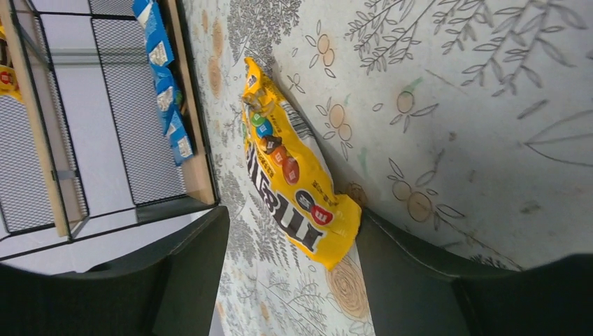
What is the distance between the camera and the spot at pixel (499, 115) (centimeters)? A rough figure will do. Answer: 9
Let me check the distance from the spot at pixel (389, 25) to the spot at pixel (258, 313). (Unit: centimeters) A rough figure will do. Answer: 32
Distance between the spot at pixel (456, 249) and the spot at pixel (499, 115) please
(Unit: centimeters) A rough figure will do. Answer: 5
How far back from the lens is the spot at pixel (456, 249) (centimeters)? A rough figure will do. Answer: 11
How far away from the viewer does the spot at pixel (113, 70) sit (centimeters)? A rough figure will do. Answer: 70
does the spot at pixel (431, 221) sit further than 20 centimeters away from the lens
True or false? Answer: false
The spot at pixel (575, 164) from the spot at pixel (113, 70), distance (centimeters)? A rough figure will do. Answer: 84
